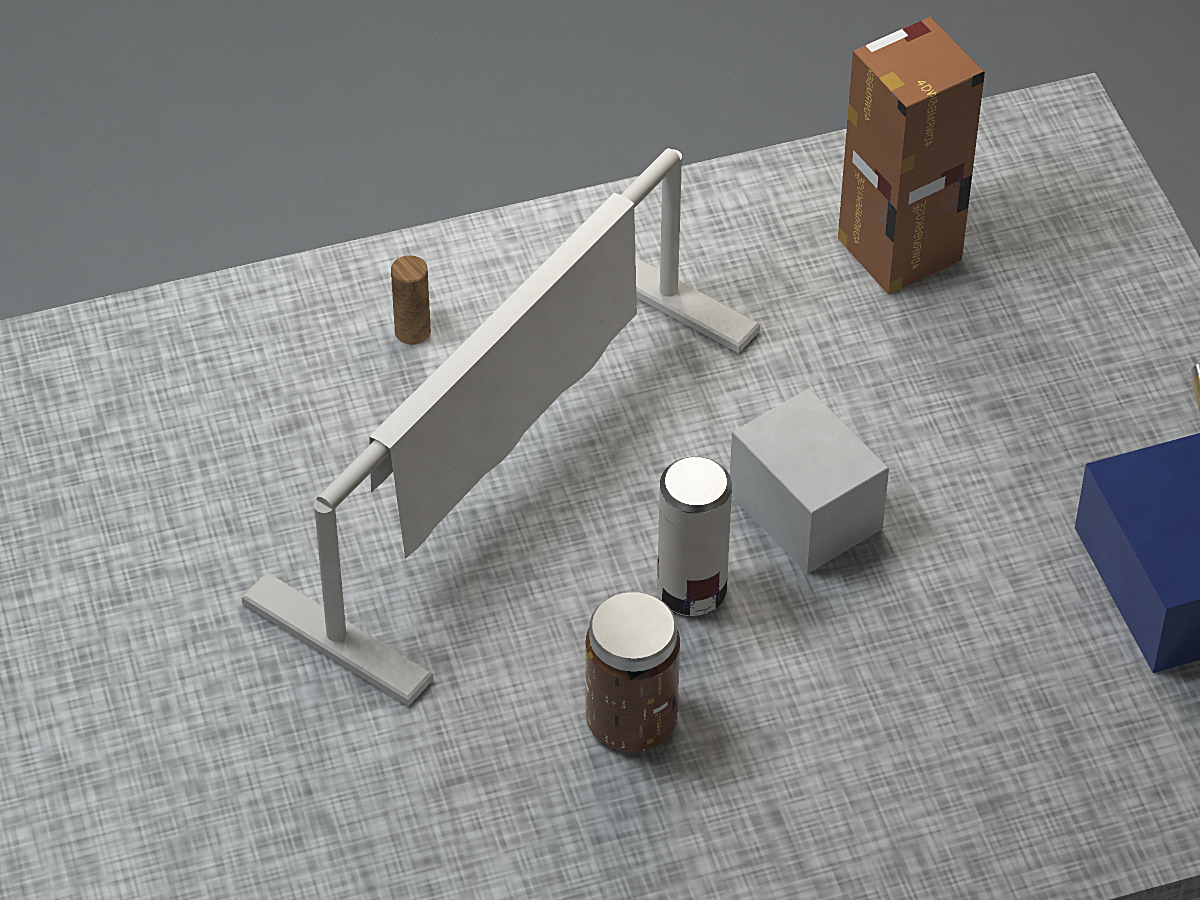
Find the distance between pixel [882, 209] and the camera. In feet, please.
9.2
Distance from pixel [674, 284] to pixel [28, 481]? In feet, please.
1.8
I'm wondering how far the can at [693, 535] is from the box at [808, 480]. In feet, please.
0.4
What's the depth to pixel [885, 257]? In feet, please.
9.3
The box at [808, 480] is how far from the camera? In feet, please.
8.7
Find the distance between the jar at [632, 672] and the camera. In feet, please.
8.2
